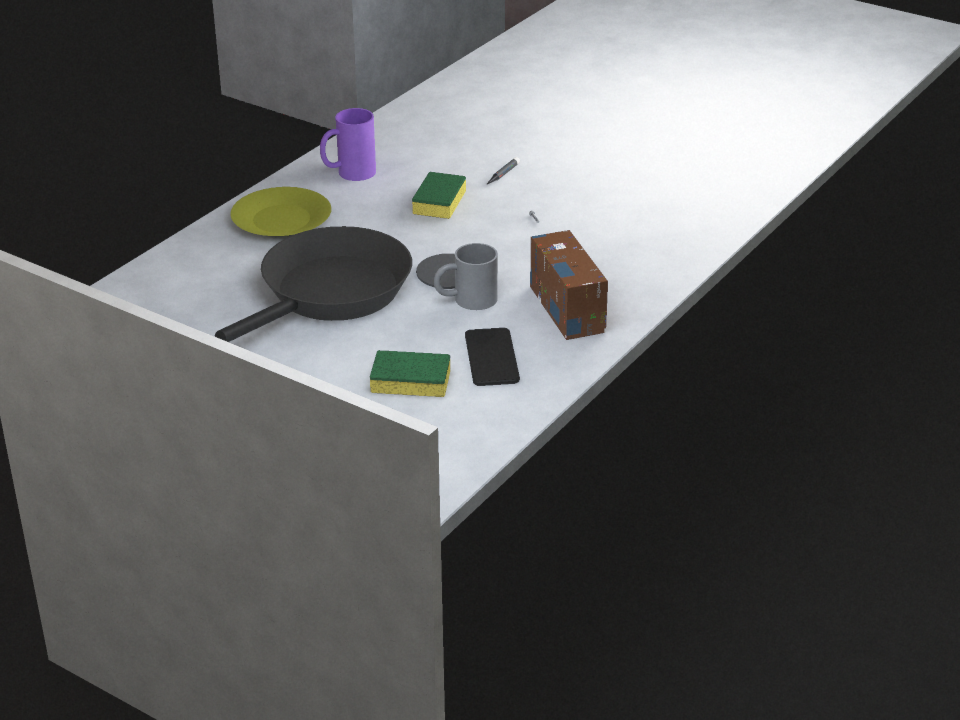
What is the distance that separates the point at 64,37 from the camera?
204.79 inches

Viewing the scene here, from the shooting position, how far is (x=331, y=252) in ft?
9.30

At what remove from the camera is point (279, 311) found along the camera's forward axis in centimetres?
262.1

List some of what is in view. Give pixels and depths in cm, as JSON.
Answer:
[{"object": "plate", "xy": [280, 211], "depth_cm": 296.2}, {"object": "phone", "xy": [491, 356], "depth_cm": 258.5}]

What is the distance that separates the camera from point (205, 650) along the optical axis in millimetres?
2694

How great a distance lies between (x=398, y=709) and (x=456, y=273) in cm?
67.7

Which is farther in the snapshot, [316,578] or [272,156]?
[272,156]

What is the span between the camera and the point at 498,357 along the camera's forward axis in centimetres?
258.3

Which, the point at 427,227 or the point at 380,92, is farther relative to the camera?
the point at 380,92

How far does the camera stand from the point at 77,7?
17.688 ft

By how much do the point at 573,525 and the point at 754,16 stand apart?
3.842ft

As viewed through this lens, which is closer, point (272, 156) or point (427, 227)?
point (427, 227)

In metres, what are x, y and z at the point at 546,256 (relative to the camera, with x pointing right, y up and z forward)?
(0.102, 0.159, 2.658)

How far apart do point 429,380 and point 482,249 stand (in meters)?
0.31

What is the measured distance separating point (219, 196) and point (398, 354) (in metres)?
1.95

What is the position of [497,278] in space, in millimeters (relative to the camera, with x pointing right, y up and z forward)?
(27, 128, 2707)

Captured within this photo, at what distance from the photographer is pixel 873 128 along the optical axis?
3.23 meters

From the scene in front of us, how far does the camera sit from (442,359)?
2.54 meters
